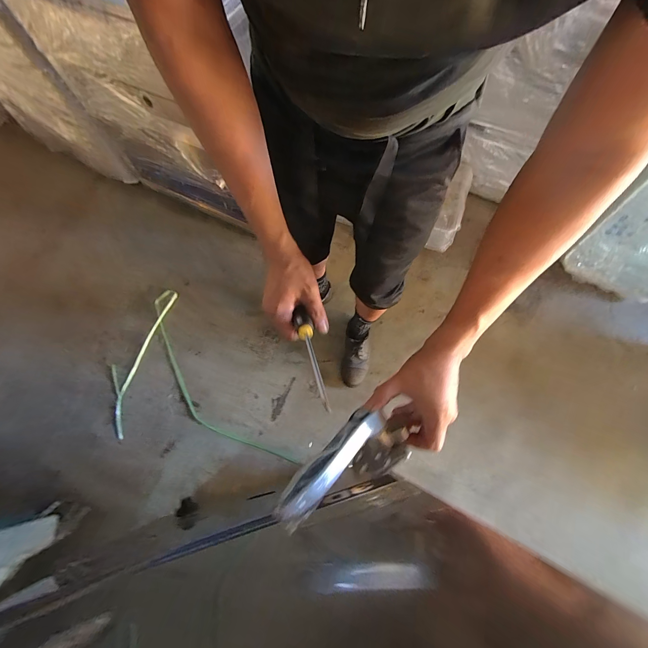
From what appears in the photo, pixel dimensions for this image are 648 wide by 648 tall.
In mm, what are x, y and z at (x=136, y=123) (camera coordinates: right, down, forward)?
(-651, -697, 1006)

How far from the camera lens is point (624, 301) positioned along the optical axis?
1.242 metres

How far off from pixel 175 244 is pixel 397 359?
3.901ft

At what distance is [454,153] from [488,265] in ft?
0.798

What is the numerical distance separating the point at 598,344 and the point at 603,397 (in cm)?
22.7

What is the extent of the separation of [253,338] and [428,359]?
0.972 metres

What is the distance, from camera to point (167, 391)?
3.795 ft

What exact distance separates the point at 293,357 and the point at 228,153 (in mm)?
933

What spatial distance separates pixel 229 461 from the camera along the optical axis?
3.556ft

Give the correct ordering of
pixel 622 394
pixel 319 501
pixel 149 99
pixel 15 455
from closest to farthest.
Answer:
pixel 319 501 < pixel 149 99 < pixel 15 455 < pixel 622 394

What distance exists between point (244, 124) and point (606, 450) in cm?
151.8

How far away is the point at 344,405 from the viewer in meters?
1.111

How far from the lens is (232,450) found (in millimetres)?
1103

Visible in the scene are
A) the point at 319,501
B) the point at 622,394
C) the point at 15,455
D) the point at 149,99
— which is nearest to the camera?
the point at 319,501

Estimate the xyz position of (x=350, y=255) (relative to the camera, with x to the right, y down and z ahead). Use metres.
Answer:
(0.129, -0.326, 1.387)

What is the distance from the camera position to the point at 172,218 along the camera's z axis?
1484mm

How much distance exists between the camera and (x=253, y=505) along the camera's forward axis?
3.160 feet

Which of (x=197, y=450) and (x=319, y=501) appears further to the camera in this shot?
(x=197, y=450)

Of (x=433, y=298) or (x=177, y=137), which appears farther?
(x=433, y=298)

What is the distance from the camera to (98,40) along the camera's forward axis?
2.431 feet

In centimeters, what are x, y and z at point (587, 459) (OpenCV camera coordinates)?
(95.0, 48.9, 104.2)

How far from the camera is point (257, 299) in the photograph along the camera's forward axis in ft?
4.340
